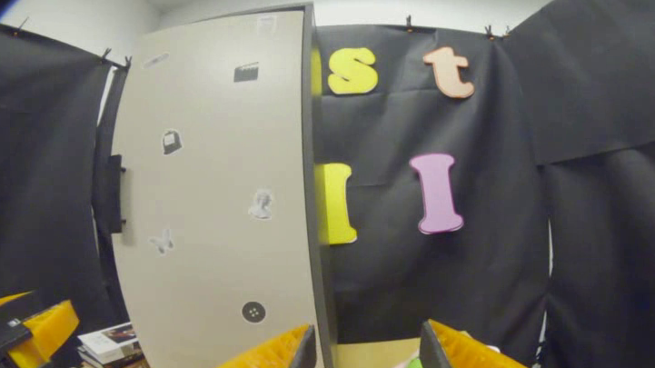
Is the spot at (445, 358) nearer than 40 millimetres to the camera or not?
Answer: Nope
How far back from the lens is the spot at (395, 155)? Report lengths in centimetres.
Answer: 98.3
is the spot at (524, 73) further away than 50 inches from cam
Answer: Nope
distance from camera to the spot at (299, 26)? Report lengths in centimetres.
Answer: 51.6
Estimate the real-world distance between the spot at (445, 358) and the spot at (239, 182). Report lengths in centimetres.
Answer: 40.9
